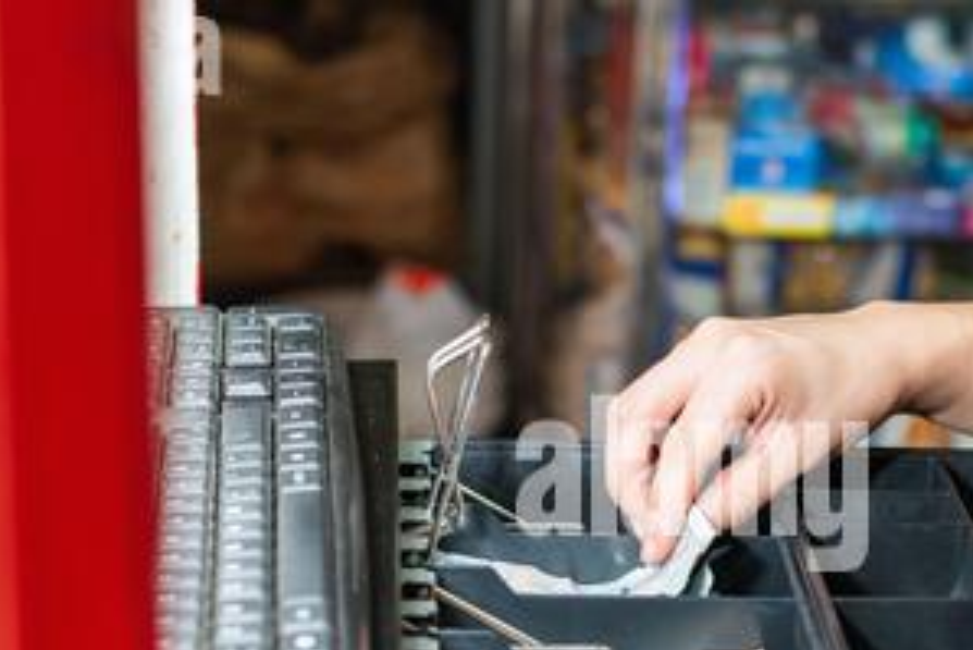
the metal bill clip located at (x=455, y=416) end-to-end length	0.10 m
viewer distance to the metal bill clip located at (x=455, y=416)	1.68 m
